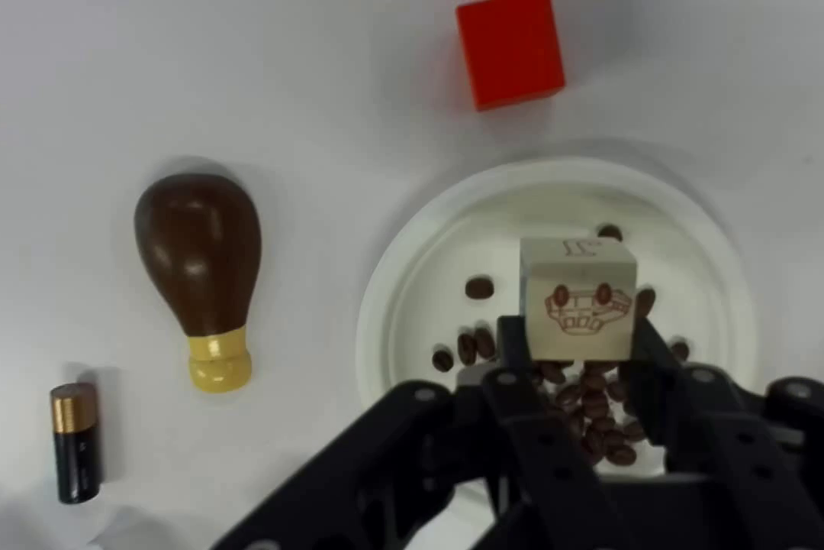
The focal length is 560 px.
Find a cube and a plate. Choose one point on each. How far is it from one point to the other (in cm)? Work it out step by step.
Cube: pixel (581, 305), depth ~ 15.3 cm
Plate: pixel (375, 329), depth ~ 21.3 cm
Offset across the image ~ 6.8 cm
Depth offset = 21.3 - 15.3 = 6.0 cm
Total distance = sqrt(offset across the image**2 + depth offset**2) = sqrt(6.8**2 + 6.0**2) = 9.1 cm
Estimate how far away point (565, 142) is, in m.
0.20
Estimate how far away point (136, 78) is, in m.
0.20
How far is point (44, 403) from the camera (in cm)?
23.4
